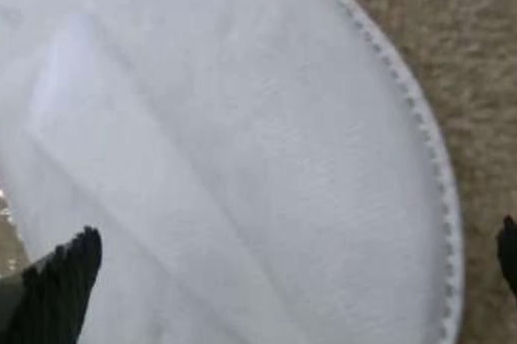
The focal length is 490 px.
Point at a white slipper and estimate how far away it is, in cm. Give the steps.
Pixel: (173, 87)
Edges: (21, 236), (405, 66)
Size in pixels = sqrt((405 - 21)^2 + (236 - 66)^2) = 420 px
Physical size ≈ 12.1 cm
Depth = focal length * physical size / size in pixels = 490 * 12.1 / 420 = 14.1 cm
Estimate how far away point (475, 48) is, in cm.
12.4
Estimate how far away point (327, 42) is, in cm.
13.7
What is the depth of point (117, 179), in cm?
14.7
